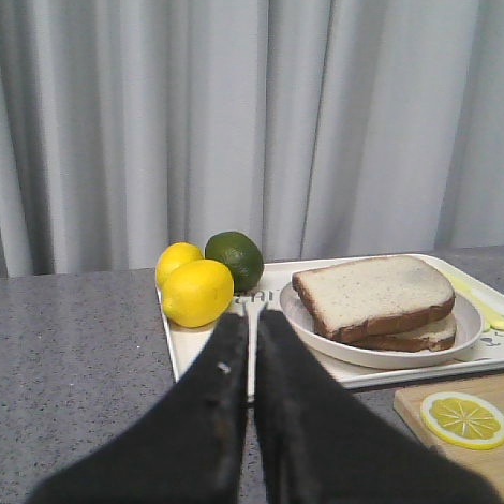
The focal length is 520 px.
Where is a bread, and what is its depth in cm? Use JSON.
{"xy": [359, 299], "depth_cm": 49.1}
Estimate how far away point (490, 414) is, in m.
0.377
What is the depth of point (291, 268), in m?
0.683
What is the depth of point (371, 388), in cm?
43.9
